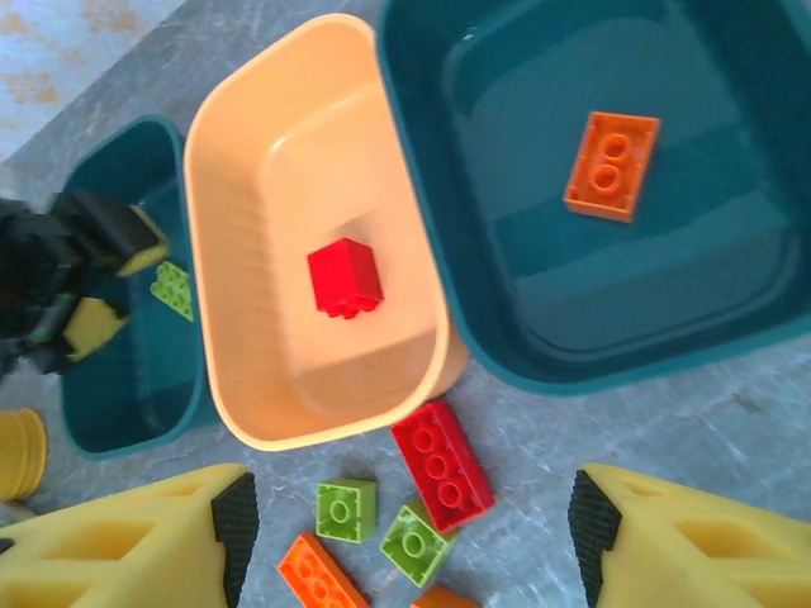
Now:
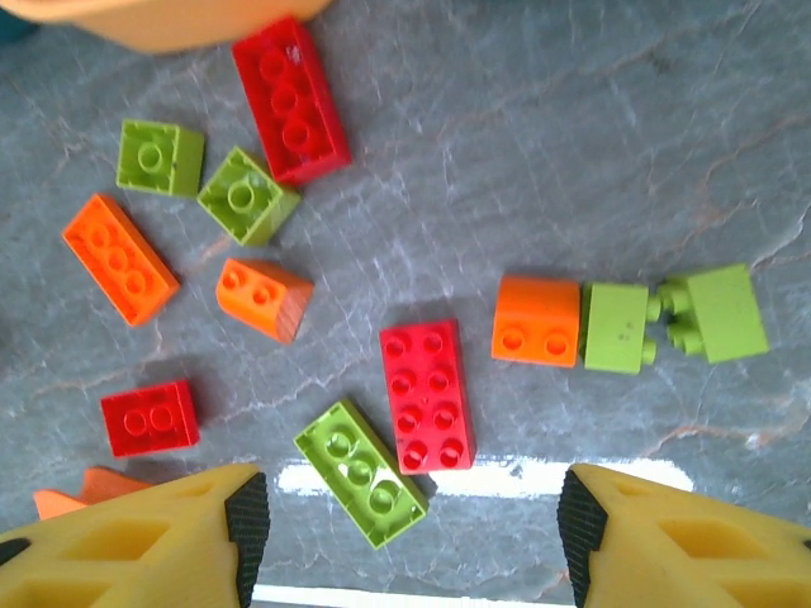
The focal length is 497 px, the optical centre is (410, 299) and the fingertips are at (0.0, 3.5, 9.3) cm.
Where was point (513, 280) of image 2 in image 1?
out of view
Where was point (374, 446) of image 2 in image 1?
out of view
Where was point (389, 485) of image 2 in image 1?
out of view
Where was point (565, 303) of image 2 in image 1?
out of view
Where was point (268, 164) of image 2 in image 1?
[430, 518]
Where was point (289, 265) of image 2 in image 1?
[458, 588]
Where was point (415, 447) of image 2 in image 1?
out of view
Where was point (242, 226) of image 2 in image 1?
[418, 571]
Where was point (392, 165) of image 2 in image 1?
[530, 500]
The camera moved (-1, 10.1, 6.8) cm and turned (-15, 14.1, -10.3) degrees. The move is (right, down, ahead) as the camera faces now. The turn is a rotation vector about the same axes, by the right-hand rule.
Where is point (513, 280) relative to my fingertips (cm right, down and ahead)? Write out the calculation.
In image 1: out of view, so can't triangulate
Depth: about 20.7 cm
Right of the camera = (x - centre x) * depth / focal length = (513 - 410) * 20.7 / 497 = 4.3 cm
Down from the camera = (y - centre y) * depth / focal length = (280 - 299) * 20.7 / 497 = -0.8 cm
From the fingertips = (right, down, depth) - fingertips = (4.3, -0.8, 20.7) - (0.0, 3.5, 9.3) = (4.3, -4.3, 11.4) cm
Between the fingers? no
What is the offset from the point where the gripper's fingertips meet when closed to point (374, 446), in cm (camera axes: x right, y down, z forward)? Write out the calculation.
In image 1: out of view, so can't triangulate
Depth: about 22.2 cm
Right of the camera = (x - centre x) * depth / focal length = (374 - 410) * 22.2 / 497 = -1.6 cm
Down from the camera = (y - centre y) * depth / focal length = (446 - 299) * 22.2 / 497 = 6.6 cm
From the fingertips = (right, down, depth) - fingertips = (-1.6, 6.6, 22.2) - (0.0, 3.5, 9.3) = (-1.6, 3.1, 12.9) cm
Between the fingers? no
